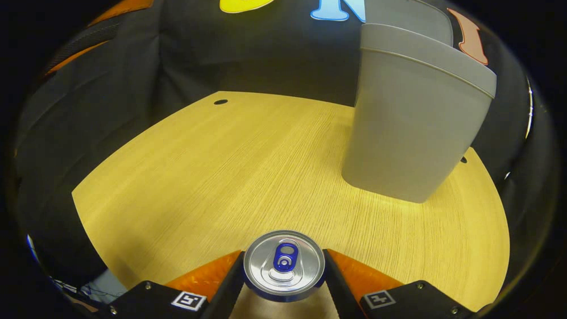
> At what distance from the camera does the point at (427, 161) appear in metres?
0.198 meters.
> The pop can seen at (285, 265) is less than 0.23 meters from camera, true? (Y/N)
Y.
> Tell me the distance from the camera to the garbage bin seen at (412, 119). Answer in metres.
0.173 meters.
> I need to know: is the point at (176, 204) over 0.5 meters from the camera? (Y/N)
N.
